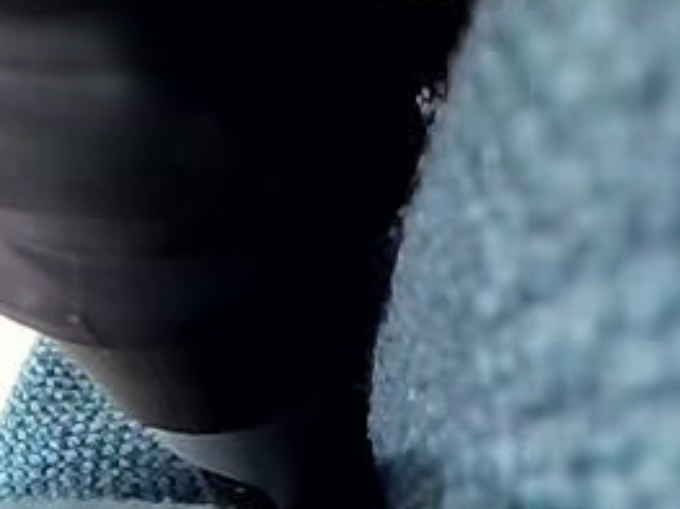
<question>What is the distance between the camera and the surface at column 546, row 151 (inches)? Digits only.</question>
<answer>1.4</answer>
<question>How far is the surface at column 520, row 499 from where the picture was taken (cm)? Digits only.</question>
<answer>3.5</answer>
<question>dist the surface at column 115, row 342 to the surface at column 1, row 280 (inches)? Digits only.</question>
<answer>0.4</answer>
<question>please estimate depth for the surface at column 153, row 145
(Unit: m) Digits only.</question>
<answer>0.050</answer>
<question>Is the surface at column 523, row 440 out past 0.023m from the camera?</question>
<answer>Yes.</answer>
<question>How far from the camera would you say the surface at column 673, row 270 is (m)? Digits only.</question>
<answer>0.028</answer>
